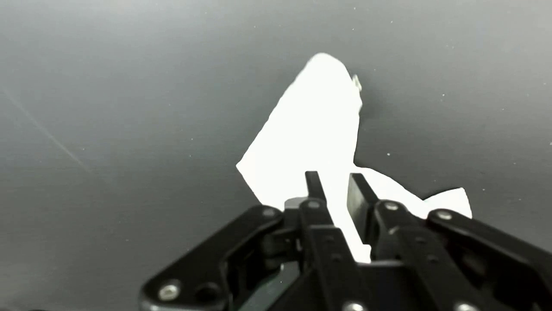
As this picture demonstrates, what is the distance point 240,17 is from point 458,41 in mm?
203

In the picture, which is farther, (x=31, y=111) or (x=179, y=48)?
(x=31, y=111)

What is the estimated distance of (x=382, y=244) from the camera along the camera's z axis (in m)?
0.120

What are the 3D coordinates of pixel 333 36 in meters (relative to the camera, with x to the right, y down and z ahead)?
(0.053, -0.114, 0.301)

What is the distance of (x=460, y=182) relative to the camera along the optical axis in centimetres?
32.4

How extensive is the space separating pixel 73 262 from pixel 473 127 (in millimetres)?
538

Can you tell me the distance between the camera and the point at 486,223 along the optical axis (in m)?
0.333

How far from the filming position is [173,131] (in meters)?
0.361

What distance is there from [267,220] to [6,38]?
41.8 centimetres

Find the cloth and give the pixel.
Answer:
(314, 125)

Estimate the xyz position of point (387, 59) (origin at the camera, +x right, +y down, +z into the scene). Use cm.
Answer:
(10.3, -9.2, 29.9)

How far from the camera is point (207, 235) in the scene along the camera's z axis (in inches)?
15.79

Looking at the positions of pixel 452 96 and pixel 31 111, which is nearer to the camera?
pixel 452 96

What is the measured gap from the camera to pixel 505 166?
1.024 ft

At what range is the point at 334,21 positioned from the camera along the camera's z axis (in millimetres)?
296

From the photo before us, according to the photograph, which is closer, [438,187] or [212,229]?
[438,187]

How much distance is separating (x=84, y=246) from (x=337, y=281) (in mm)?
472

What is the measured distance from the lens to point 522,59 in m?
0.281
